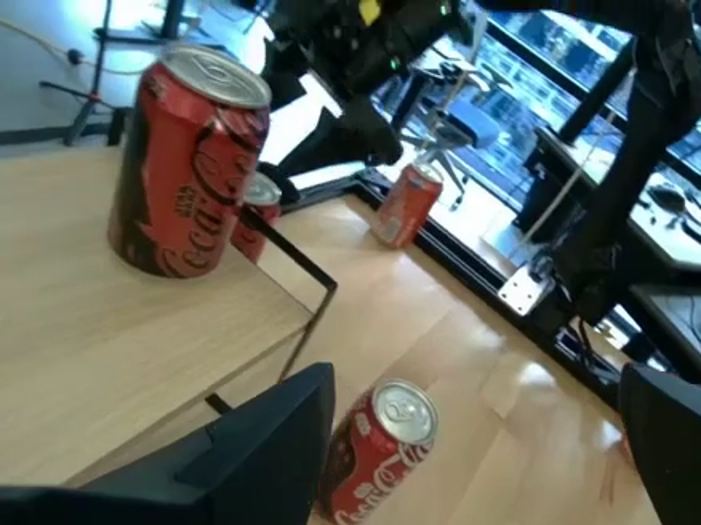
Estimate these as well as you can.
### You're looking through the wrist camera. How would you move to aim straight at the red canned beverage at (x=384, y=432), in inches? No need to be exact. Answer in JSON. Use signs: + is right and down.
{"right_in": -2, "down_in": 6}

### How far does the can at (x=200, y=120) sit to either side of the jaws, in inches? No need to be exact. Answer in JSON. Use signs: + is right.
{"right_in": -5}

### tell me up or down in the wrist image to point at the can at (x=200, y=120)
Answer in JSON.
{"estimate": "up"}

### What's the z-distance of the can at (x=200, y=120) from the camera, in inches? No need to be exact. Answer in JSON.
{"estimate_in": 10}

### Guess how far the red canned beverage at (x=384, y=432) is from the lens. In inches, please. No need to be exact. Answer in JSON.
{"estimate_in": 14}

